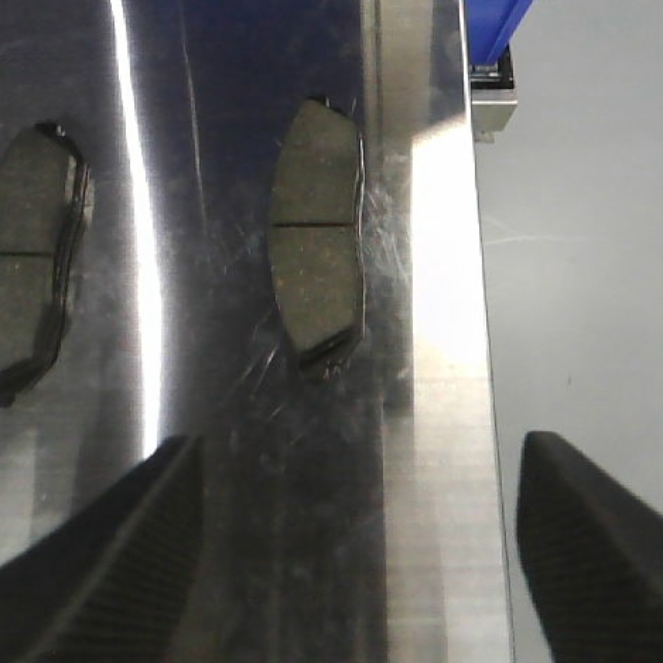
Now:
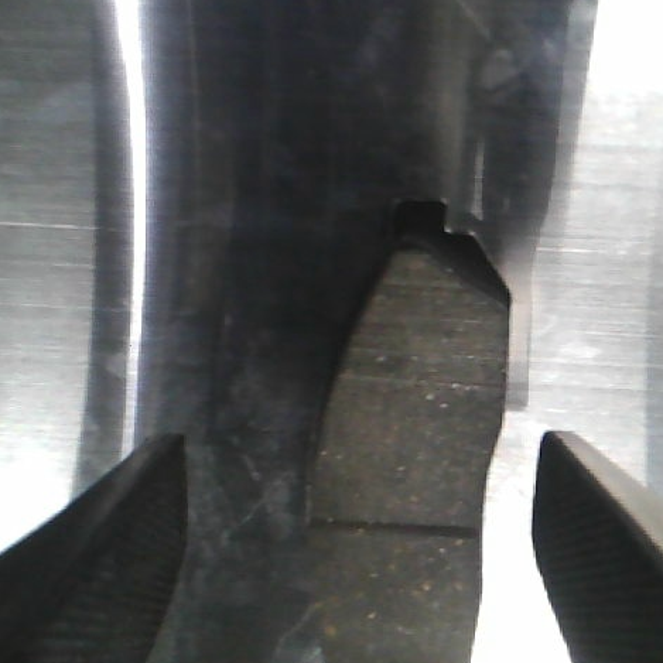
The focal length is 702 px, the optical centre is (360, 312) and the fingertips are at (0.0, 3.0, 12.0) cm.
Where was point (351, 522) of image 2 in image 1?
[288, 223]
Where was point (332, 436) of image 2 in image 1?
[278, 181]
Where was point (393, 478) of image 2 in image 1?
[308, 199]
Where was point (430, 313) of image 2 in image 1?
[318, 122]
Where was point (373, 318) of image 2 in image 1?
[294, 126]
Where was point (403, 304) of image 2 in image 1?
[307, 120]
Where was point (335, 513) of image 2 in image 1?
[281, 219]
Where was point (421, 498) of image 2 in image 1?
[322, 208]
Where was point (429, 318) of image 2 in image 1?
[318, 125]
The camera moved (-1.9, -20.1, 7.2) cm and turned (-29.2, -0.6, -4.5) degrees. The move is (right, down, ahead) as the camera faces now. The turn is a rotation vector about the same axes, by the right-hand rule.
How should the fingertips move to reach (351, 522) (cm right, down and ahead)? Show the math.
Same point in image 1: (288, 223)
Lens distortion: small
Corrected for the turn = (288, 223) rotated by (29.2, 0.6, 4.5) degrees = (305, -212)
Shift in y = -212 - 522 = -734 px
Pixels from centre = -212 - 312 = -524 px
Depth = (focal length * move down - pixels from centre * move ahead) / shift = (702 * (-20.1) - (-524) * 7.2) / (-734) = (-14110.2 - (-3772.8)) / (-734) = -10337.4 / (-734) = 14.1 cm
Right of the camera = (x - centre x) * depth / focal length = (351 - 360) * 14.1 / 702 = -0.2 cm
Down from the camera = (y - centre y) * depth / focal length = (522 - 312) * 14.1 / 702 = 4.2 cm
From the fingertips = (right, down, depth) - fingertips = (-0.2, 4.2, 14.1) - (0.0, 3.0, 12.0) = (-0.2, 1.2, 2.1) cm
Is that point where the fingertips would close? no
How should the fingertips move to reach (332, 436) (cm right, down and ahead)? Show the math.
Same point in image 1: (278, 181)
Lens distortion: small
Corrected for the turn = (278, 181) rotated by (29.2, 0.6, 4.5) degrees = (294, -280)
Shift in y = -280 - 436 = -716 px
Pixels from centre = -280 - 312 = -592 px
Depth = (focal length * move down - pixels from centre * move ahead) / shift = (702 * (-20.1) - (-592) * 7.2) / (-716) = (-14110.2 - (-4262.4)) / (-716) = -9847.8 / (-716) = 13.8 cm
Right of the camera = (x - centre x) * depth / focal length = (332 - 360) * 13.8 / 702 = -0.6 cm
Down from the camera = (y - centre y) * depth / focal length = (436 - 312) * 13.8 / 702 = 2.4 cm
From the fingertips = (right, down, depth) - fingertips = (-0.6, 2.4, 13.8) - (0.0, 3.0, 12.0) = (-0.6, -0.6, 1.8) cm
Is that point where the fingertips would close? no
